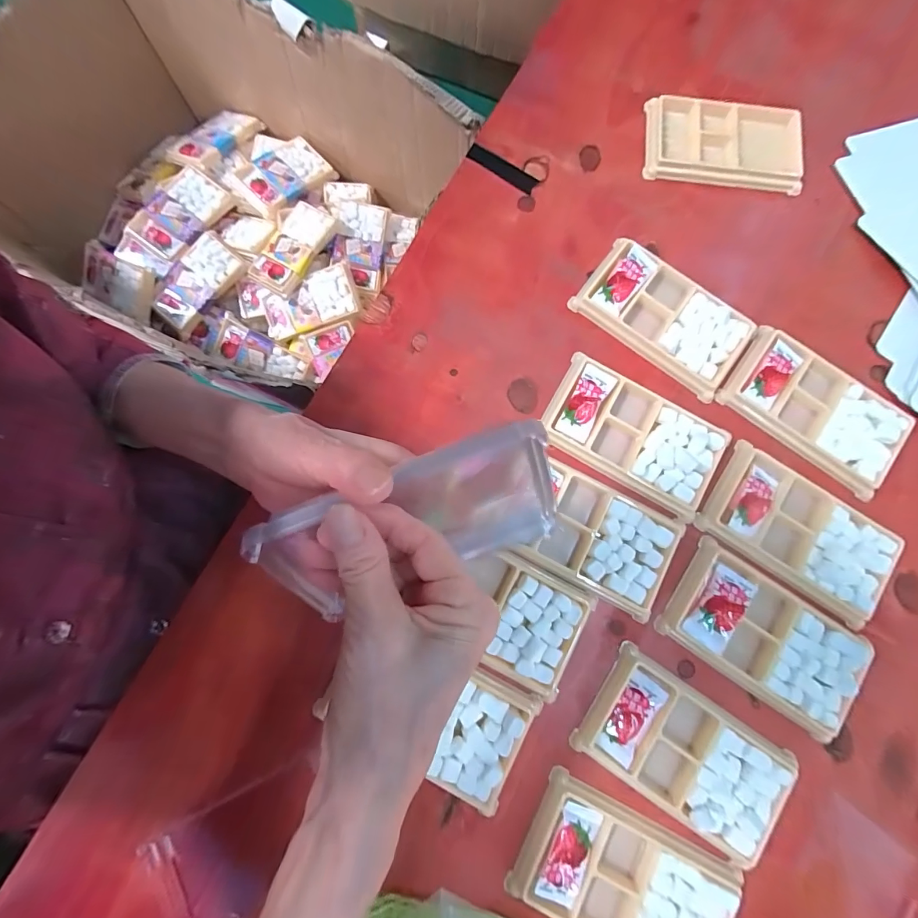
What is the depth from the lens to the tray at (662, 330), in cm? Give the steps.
Edges: (595, 268), (734, 365)
Physical span parallel to the image plane ≈ 13.7 cm
Apparent span = √((734 − 595)² + (365 − 268)²) = 169 px
Focal length ≈ 410 px
Distance = focal length × physical span / apparent span = 410 × 13.7 / 169 = 33.2 cm
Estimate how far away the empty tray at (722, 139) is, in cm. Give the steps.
Edges: (644, 136), (803, 153)
Physical span parallel to the image plane ≈ 14.0 cm
Apparent span = √((803 − 644)² + (153 − 136)²) = 160 px
Distance = focal length × physical span / apparent span = 410 × 14.0 / 160 = 35.9 cm
